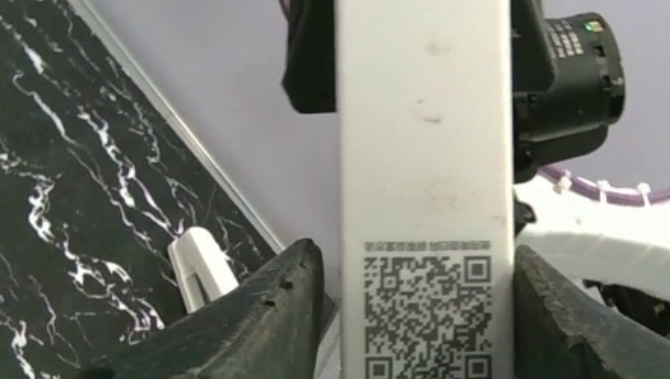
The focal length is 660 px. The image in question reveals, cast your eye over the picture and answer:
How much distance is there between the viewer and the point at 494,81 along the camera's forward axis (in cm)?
12.6

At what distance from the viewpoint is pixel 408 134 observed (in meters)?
0.13

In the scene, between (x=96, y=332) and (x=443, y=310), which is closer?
(x=443, y=310)

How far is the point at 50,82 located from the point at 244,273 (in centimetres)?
27.7

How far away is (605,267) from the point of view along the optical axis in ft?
1.33

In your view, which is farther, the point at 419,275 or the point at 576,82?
the point at 576,82

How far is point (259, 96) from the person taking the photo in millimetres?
834

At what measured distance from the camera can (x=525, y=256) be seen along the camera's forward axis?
12.9cm

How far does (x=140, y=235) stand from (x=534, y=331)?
1.948 ft

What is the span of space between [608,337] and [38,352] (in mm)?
505

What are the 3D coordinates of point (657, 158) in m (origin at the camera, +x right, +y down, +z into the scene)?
(0.377, -0.036, 0.725)

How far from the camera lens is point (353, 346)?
0.13 metres

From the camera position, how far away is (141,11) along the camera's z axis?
2.762 feet

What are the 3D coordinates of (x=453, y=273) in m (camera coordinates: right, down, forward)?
(0.024, 0.017, 0.128)

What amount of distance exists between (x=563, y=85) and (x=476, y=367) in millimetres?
190

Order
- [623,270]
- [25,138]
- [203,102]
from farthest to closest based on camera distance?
[203,102]
[25,138]
[623,270]

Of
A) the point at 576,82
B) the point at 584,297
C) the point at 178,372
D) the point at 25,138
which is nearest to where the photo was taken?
the point at 178,372

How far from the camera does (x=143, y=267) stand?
0.64 meters

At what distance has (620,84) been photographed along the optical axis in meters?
0.28

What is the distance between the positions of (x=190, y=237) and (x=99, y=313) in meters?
0.12

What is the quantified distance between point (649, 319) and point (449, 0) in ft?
1.37

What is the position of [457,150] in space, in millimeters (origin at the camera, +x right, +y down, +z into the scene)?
(24, -8, 127)

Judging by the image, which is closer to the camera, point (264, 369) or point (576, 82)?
point (264, 369)
